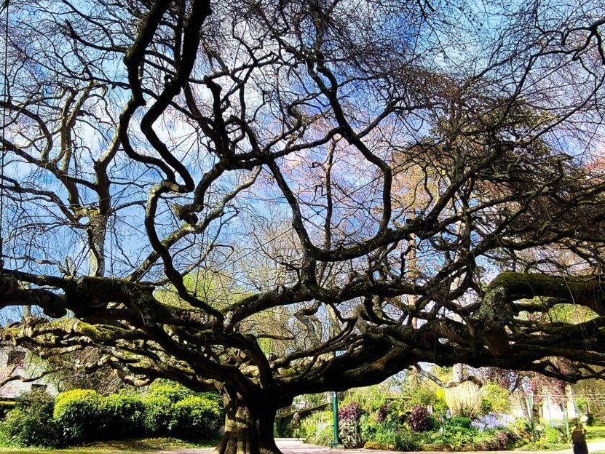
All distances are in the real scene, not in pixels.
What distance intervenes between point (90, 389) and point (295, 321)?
10398 millimetres

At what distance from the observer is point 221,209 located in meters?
6.26

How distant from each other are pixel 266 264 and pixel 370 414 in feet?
44.6

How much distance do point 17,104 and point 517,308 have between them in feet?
23.2

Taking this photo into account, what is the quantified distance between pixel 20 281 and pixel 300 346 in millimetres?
6578

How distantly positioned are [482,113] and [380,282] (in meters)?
2.29

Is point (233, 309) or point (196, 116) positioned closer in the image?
point (196, 116)

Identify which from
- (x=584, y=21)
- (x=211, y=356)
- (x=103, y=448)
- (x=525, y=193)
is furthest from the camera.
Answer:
(x=103, y=448)

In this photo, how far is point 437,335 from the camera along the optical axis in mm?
6360

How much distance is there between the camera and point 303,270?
228 inches

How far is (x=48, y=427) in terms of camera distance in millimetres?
14785

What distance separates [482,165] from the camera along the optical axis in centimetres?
520

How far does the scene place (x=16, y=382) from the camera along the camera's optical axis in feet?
64.2

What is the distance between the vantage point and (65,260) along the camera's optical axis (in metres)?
5.80

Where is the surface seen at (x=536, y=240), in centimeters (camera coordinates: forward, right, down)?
(571, 264, 16)

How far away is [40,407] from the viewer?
48.9 ft

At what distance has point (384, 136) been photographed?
19.9ft

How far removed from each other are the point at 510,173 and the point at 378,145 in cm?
163

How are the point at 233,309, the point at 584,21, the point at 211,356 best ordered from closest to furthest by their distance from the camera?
1. the point at 584,21
2. the point at 233,309
3. the point at 211,356

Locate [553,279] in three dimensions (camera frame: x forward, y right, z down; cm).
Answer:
(541, 269, 57)

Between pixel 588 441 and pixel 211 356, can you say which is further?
pixel 588 441

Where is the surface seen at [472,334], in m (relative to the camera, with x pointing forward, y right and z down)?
(5.23, 1.77, 1.13)

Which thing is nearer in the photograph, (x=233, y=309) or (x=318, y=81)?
(x=318, y=81)
